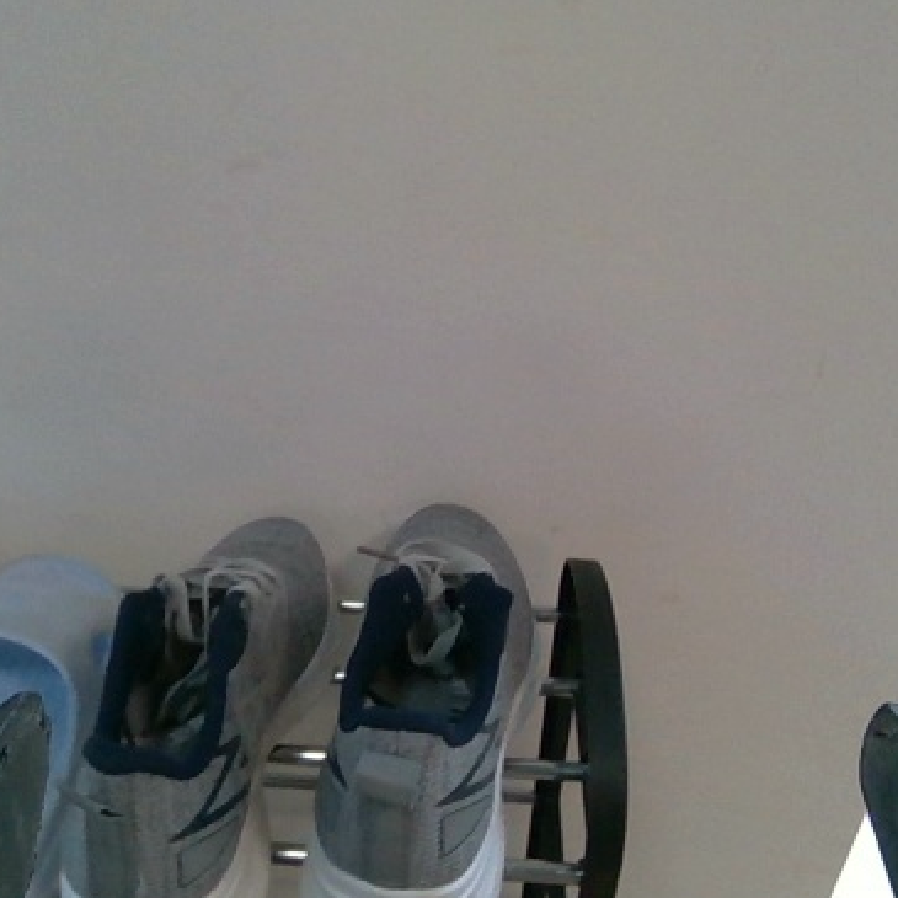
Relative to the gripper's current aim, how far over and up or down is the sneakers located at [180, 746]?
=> 8.5 cm to the left; 20.3 cm down
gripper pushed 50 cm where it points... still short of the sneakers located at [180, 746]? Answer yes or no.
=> no
